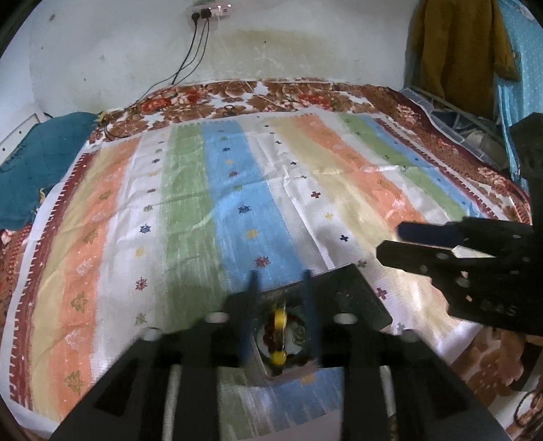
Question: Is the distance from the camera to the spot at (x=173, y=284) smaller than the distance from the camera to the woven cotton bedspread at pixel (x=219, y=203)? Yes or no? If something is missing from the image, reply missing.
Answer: yes

